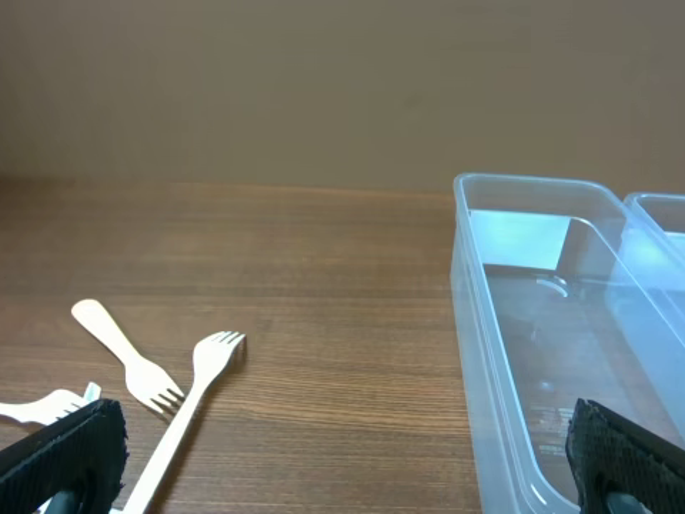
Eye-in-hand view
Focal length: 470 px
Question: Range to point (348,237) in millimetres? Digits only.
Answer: 503

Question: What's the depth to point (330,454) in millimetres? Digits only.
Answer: 278

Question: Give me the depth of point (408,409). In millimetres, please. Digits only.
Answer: 307

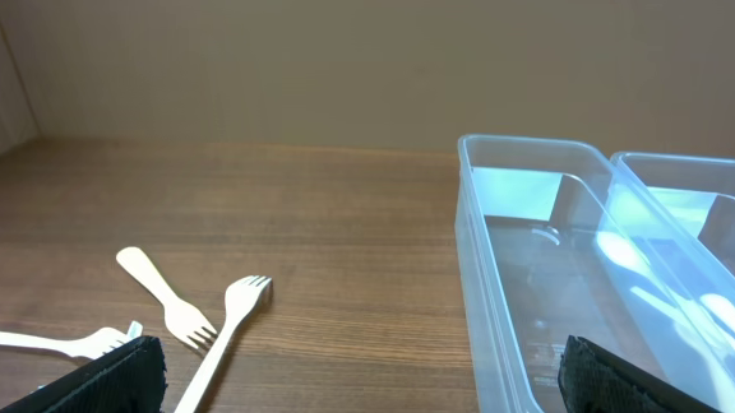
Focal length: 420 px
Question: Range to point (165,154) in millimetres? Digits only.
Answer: 579

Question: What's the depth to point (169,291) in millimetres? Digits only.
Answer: 342

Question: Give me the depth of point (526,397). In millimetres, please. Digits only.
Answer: 169

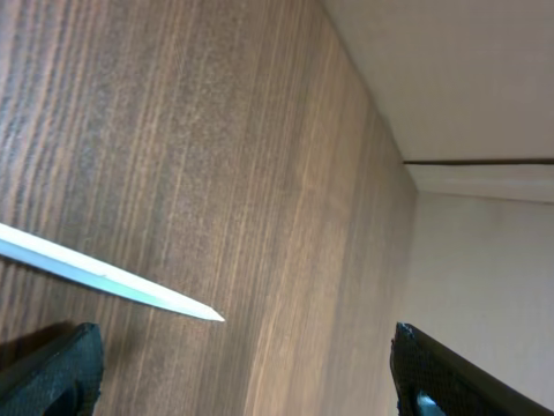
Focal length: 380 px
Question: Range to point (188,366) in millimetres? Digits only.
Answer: 140

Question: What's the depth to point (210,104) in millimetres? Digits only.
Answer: 137

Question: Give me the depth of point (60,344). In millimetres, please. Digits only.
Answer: 75

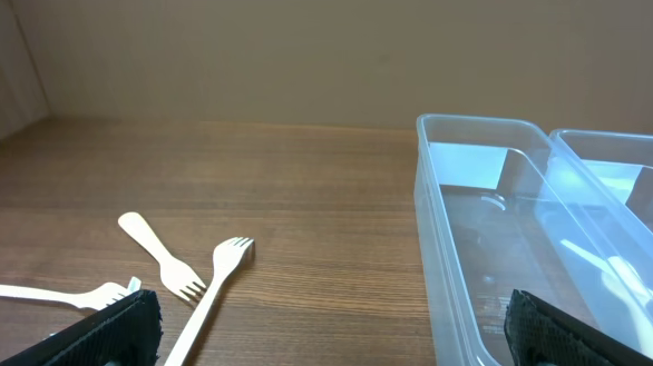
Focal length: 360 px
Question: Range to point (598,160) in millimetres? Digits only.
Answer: 379

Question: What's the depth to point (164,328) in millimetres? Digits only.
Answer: 282

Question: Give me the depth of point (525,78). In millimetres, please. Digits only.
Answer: 543

